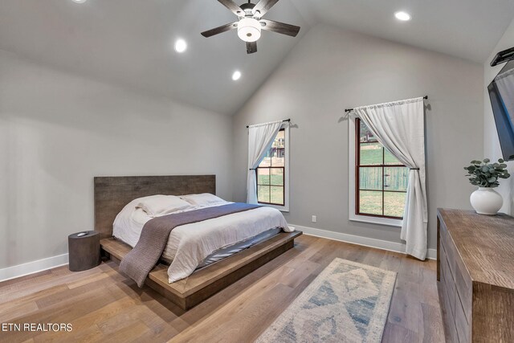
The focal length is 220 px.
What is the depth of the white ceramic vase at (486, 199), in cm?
191.5
